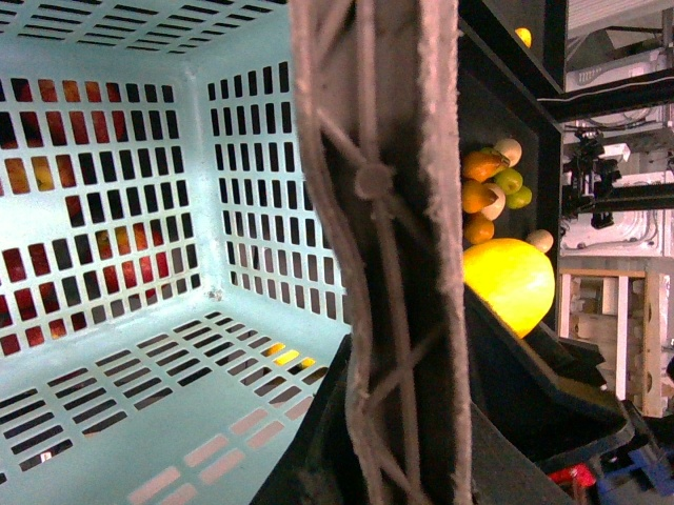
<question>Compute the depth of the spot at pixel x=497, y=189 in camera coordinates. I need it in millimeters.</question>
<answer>Looks like 1094 mm.</answer>
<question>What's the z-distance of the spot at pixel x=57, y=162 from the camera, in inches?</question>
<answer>It's 10.4 in away.</answer>
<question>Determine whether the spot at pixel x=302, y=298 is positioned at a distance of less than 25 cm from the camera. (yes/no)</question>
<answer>No.</answer>
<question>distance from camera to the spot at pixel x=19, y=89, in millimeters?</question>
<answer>The spot at pixel x=19, y=89 sits about 244 mm away.</answer>
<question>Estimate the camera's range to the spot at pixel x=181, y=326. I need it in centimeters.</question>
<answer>Estimated at 33.7 cm.</answer>
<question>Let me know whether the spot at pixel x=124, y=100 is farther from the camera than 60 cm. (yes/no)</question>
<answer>No.</answer>
